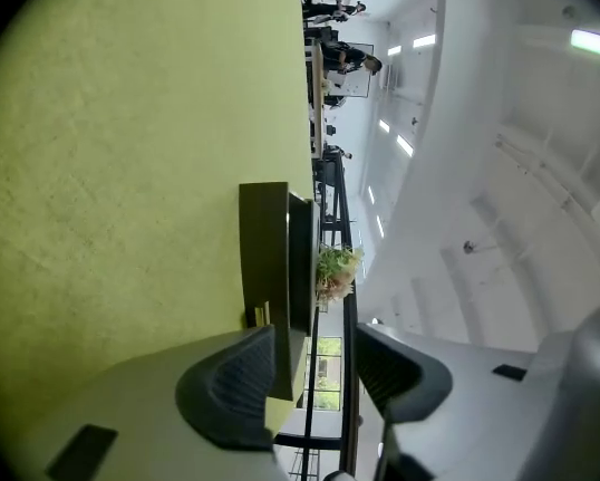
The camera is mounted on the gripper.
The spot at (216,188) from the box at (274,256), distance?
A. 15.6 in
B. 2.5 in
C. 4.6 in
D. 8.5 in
B
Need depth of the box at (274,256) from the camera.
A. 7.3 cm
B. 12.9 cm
B
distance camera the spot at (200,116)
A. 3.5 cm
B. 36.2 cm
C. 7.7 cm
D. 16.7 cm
C
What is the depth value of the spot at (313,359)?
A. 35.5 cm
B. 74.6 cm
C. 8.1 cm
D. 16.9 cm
B
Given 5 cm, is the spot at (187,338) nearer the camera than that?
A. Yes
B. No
B
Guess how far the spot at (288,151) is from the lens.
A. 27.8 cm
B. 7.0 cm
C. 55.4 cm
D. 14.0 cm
A
